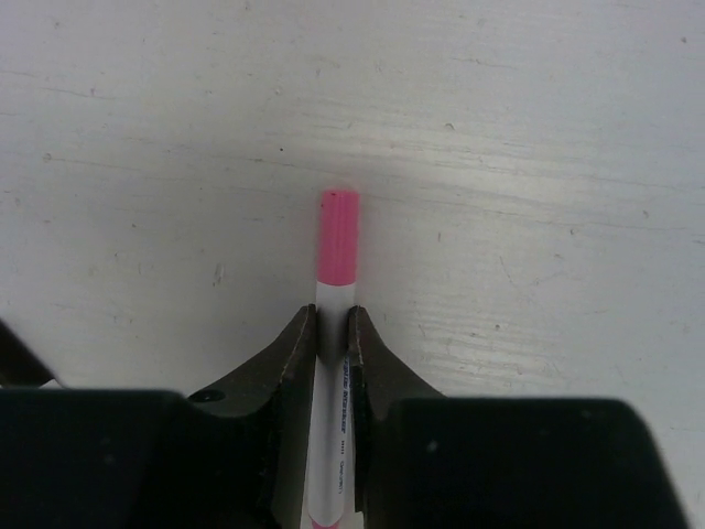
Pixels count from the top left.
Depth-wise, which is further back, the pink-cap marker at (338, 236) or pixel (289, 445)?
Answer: The pink-cap marker at (338, 236).
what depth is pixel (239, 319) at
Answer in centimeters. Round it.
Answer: 15 centimeters.
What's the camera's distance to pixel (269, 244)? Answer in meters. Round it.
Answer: 0.15 meters.
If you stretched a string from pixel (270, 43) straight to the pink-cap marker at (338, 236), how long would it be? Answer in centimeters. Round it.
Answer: 6 centimeters.
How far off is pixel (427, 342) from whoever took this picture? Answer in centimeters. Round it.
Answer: 15 centimeters.
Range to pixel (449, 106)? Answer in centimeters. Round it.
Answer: 14 centimeters.
